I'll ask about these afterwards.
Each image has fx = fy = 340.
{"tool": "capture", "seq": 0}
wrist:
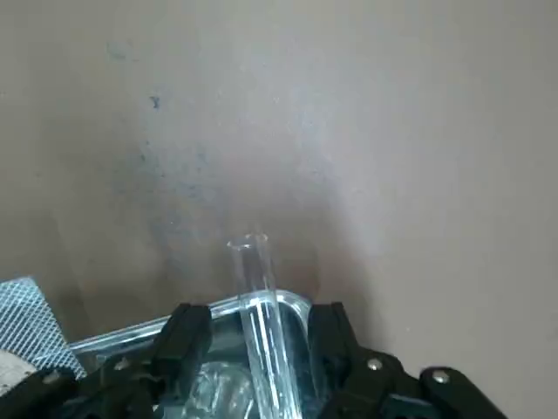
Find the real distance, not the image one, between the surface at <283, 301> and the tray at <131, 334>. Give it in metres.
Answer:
Straight line: 0.083m.
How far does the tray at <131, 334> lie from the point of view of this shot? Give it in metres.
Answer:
Its depth is about 0.180m.
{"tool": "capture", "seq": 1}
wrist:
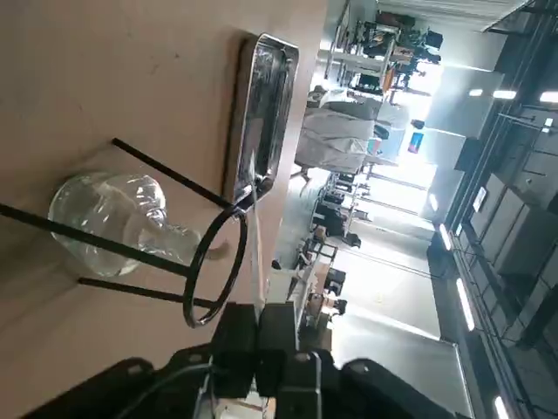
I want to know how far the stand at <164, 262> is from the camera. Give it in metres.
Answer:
About 0.178m.
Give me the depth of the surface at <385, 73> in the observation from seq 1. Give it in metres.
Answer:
About 5.285m from the camera.
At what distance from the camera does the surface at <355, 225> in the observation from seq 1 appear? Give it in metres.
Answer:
Approximately 7.339m.
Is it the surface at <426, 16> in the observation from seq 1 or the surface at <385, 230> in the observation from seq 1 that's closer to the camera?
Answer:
the surface at <426, 16> in the observation from seq 1
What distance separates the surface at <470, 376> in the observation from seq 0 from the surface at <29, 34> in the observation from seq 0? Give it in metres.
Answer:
Somewhere around 0.312m.
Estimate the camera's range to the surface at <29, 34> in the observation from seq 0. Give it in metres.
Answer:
That's 0.188m.
